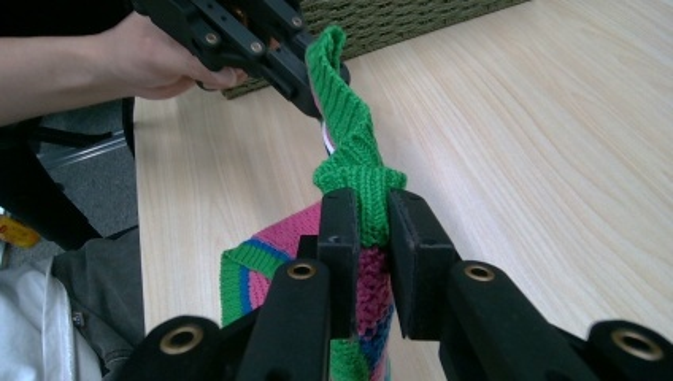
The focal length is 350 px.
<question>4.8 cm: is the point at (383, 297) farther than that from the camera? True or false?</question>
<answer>true</answer>
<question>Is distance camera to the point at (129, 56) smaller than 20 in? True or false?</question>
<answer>true</answer>
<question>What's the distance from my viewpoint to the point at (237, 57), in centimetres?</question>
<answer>In this image, the depth of the point at (237, 57) is roughly 18.2 cm.</answer>
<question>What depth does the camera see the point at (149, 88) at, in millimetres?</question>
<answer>Measured from the camera, the point at (149, 88) is 252 mm away.</answer>
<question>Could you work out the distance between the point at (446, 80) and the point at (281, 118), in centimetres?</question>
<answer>The Euclidean distance from the point at (446, 80) to the point at (281, 118) measures 17.3 cm.</answer>
